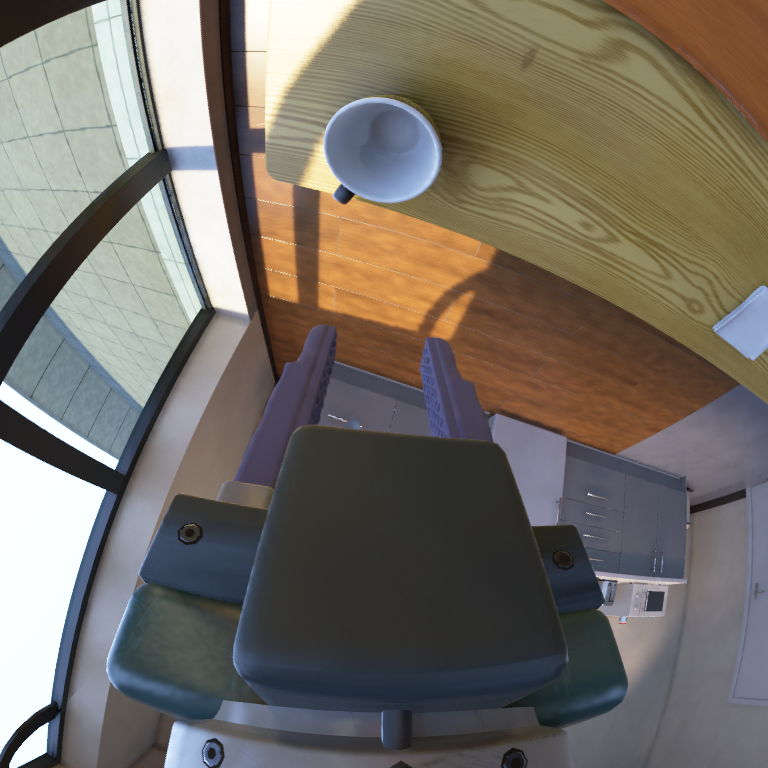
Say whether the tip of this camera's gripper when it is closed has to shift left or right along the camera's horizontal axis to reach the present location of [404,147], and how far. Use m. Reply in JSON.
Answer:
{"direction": "right", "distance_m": 0.022}

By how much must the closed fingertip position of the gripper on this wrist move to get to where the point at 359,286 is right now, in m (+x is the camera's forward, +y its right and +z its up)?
(1.453, -0.108, 0.423)

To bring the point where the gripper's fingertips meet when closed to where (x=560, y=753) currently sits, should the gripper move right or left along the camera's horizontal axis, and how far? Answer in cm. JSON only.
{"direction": "right", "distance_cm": 2.4}

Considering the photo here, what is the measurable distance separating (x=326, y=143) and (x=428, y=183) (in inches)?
3.79

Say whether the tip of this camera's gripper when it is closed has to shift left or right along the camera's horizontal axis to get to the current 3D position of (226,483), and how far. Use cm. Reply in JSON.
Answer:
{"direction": "left", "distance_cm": 3.3}

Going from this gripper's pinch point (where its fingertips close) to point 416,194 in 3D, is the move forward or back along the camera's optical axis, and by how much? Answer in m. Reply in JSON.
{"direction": "forward", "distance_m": 0.130}

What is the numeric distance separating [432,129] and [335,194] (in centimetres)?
12.2

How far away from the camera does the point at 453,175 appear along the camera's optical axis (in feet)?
1.08

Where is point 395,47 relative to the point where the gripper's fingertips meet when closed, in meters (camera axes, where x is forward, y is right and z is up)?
(0.056, 0.012, 0.273)

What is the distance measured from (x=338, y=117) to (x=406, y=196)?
9.5 centimetres

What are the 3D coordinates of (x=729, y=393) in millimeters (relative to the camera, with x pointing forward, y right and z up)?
(1388, 1887, -52)

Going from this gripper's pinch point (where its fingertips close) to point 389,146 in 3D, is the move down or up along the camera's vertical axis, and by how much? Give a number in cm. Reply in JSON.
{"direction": "up", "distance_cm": 21.7}

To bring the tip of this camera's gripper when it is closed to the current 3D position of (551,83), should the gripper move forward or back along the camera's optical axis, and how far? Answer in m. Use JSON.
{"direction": "forward", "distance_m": 0.047}

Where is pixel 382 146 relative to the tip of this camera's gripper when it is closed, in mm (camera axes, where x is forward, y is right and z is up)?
(145, 1, 218)

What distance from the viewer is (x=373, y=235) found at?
52.86 inches

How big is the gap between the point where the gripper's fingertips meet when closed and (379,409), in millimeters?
1944

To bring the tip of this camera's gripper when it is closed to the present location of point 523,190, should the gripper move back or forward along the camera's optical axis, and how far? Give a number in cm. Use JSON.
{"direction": "forward", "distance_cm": 15.2}

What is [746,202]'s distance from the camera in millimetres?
211

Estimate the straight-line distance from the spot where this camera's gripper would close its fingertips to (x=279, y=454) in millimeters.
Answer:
90

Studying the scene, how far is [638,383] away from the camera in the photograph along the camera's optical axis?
1.60m
